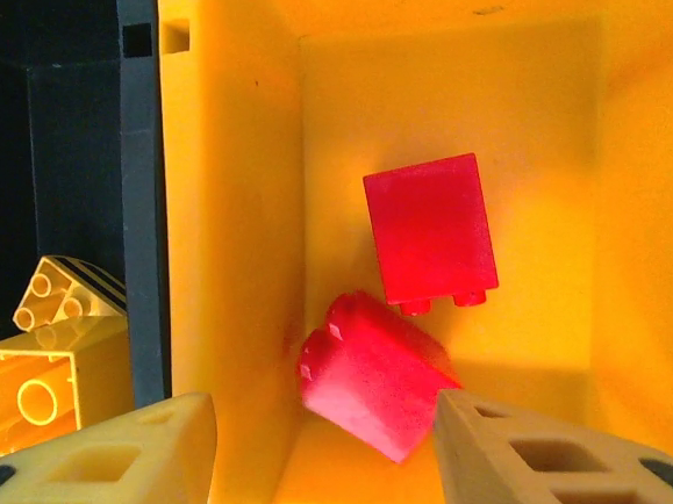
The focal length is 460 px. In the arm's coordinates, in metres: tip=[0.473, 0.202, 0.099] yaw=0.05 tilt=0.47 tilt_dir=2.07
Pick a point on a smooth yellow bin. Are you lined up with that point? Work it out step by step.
Smooth yellow bin: at (312, 78)
Where the gripper would land: (348, 368)
Error right in the picture: about -0.018 m
Error up in the picture: about 0.092 m
Picture right, in the arm's axes = (cos(yaw), sin(yaw)) = (cos(0.05), sin(0.05)) = (0.999, 0.050)
Picture up, in the arm's axes = (-sin(yaw), cos(yaw)) = (-0.050, 0.999)
Move = error right * picture right + error up * picture up = -0.018 * (0.999, 0.050) + 0.092 * (-0.050, 0.999) = (-0.023, 0.091) m
Target = tip + move = (0.473, 0.202) + (-0.023, 0.091) = (0.450, 0.293) m
Distance to move = sqrt((-0.023)^2 + 0.091^2) = 0.094 m
Lined up (within 0.02 m)? 0.094 >= 0.02, so no
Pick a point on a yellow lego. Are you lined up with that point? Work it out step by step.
Yellow lego: at (69, 287)
Where the gripper would land: (348, 368)
Error right in the picture: about -0.113 m
Error up in the picture: about 0.017 m
Picture right, in the arm's axes = (cos(yaw), sin(yaw)) = (cos(0.05), sin(0.05)) = (0.999, 0.050)
Picture up, in the arm's axes = (-sin(yaw), cos(yaw)) = (-0.050, 0.999)
Move = error right * picture right + error up * picture up = -0.113 * (0.999, 0.050) + 0.017 * (-0.050, 0.999) = (-0.114, 0.011) m
Target = tip + move = (0.473, 0.202) + (-0.114, 0.011) = (0.359, 0.213) m
Distance to move = sqrt((-0.114)^2 + 0.011^2) = 0.115 m
Lined up (within 0.02 m)? 0.115 >= 0.02, so no
